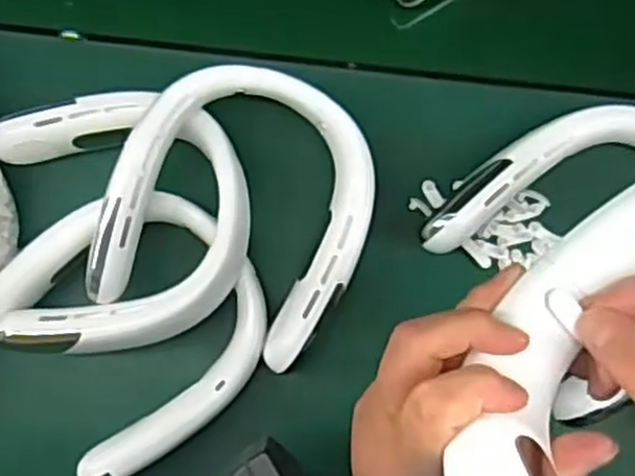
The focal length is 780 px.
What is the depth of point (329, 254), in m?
0.54
